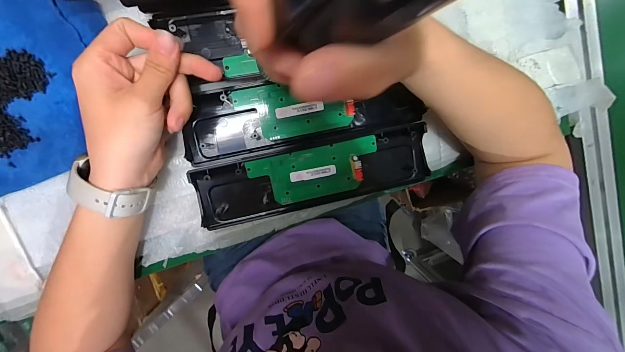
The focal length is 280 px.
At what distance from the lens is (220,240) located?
1.019 feet

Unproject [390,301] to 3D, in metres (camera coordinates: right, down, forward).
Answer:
(0.073, 0.118, 0.265)

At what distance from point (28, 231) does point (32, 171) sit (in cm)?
6.2

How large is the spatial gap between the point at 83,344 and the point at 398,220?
108.3 cm

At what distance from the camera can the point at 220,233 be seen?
0.31 metres

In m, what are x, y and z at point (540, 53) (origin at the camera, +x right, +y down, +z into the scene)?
(0.258, -0.138, 0.317)

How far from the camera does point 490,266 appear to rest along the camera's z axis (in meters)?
0.23

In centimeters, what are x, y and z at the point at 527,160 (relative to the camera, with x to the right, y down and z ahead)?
(19.9, -1.4, 26.0)

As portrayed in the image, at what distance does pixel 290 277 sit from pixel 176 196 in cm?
17.0

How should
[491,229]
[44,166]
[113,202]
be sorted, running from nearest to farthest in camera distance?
[113,202], [491,229], [44,166]

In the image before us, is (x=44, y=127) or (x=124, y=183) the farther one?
(x=44, y=127)

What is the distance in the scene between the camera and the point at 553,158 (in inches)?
10.14

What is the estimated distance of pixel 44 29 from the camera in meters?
0.25

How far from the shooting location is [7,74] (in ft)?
0.82

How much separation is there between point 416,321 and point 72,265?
290mm

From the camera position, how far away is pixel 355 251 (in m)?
0.44

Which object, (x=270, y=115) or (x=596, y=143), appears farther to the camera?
(x=596, y=143)

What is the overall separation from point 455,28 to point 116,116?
0.33 meters

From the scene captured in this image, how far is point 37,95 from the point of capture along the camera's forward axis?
0.842 ft

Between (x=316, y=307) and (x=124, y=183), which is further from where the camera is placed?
(x=316, y=307)

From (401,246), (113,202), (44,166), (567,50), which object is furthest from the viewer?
(401,246)

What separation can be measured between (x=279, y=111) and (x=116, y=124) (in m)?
0.14

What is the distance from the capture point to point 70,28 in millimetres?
250
